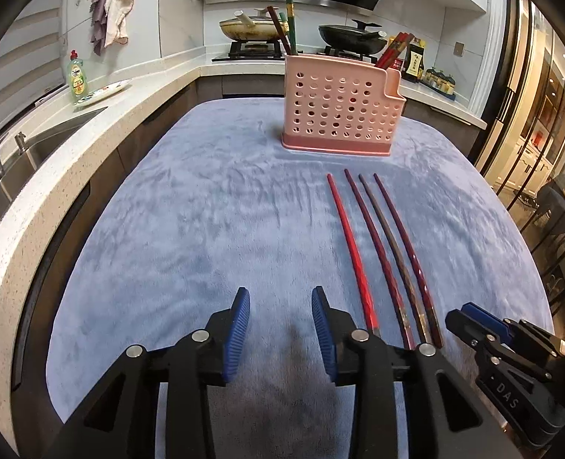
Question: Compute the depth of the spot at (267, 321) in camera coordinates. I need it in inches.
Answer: 6.5 inches.

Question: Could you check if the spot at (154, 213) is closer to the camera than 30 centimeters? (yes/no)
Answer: Yes.

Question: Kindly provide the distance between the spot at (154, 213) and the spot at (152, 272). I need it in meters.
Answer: 0.080 meters.

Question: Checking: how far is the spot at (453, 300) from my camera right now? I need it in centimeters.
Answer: 17.6 centimeters.

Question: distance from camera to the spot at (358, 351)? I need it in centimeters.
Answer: 7.0 centimeters.

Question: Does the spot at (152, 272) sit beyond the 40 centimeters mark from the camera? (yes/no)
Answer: No.

